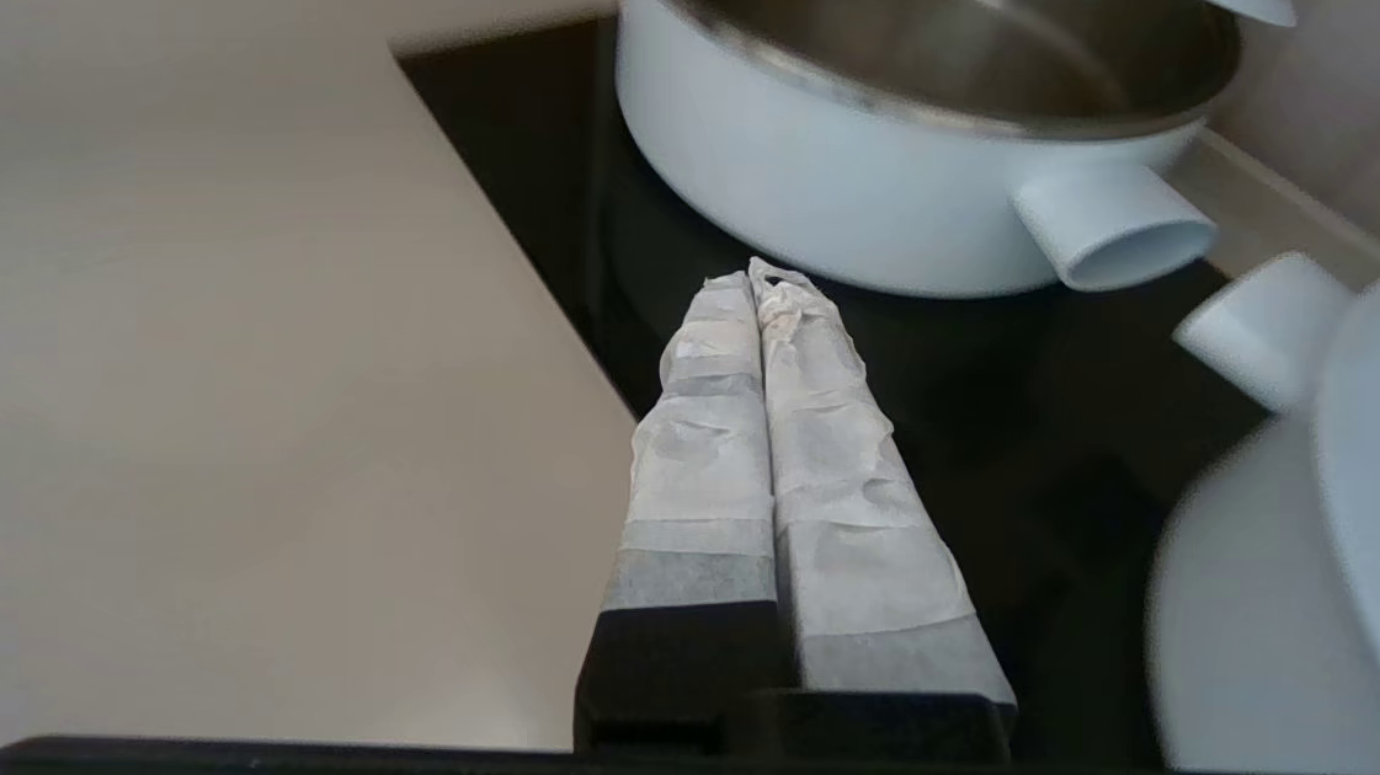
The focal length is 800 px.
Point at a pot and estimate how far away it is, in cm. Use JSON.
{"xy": [937, 69], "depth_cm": 54.8}
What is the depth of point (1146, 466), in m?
0.347
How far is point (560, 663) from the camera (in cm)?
27.0
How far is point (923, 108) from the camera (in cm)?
33.2
